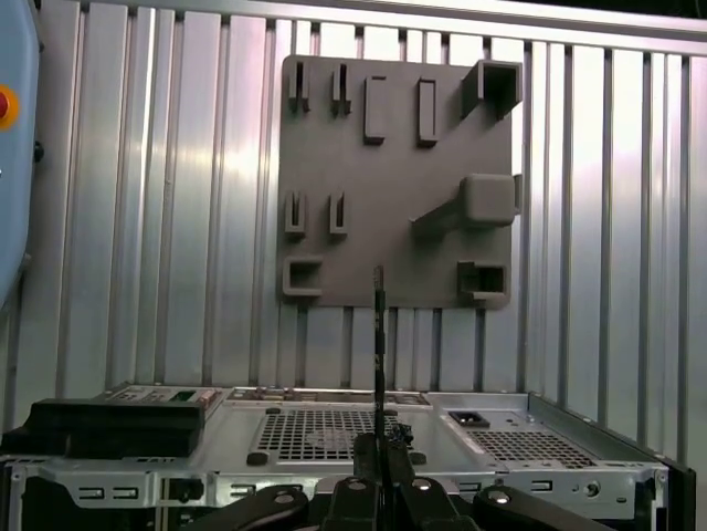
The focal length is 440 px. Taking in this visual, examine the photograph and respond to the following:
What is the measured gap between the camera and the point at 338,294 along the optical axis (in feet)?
1.230

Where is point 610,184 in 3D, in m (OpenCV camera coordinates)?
(0.241, -0.081, 0.405)

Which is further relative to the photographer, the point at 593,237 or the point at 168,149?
the point at 593,237

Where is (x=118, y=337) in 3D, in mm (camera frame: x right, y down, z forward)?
(-195, 55, 363)

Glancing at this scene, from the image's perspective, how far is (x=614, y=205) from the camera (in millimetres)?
404

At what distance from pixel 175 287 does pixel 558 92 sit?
387 mm

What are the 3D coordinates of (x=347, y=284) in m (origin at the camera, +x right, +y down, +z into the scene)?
(-0.004, 0.011, 0.376)

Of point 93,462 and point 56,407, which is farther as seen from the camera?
point 56,407

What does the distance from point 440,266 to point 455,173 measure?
0.272ft

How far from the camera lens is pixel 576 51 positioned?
40.6cm

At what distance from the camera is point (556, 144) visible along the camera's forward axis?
402 mm

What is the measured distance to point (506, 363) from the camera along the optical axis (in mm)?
391

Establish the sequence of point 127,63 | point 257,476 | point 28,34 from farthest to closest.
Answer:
point 127,63
point 28,34
point 257,476

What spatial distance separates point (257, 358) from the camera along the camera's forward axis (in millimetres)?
374

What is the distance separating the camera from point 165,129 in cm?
37.2

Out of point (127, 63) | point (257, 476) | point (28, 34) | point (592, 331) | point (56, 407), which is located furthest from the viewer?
point (592, 331)

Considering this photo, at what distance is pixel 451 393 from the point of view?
0.381 m

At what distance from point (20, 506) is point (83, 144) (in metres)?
0.281

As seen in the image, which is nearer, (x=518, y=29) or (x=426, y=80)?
(x=426, y=80)

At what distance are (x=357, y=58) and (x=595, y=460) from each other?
1.172 ft

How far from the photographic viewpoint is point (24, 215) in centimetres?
32.6

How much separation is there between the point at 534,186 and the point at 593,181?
59 mm

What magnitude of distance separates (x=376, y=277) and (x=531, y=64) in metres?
0.248
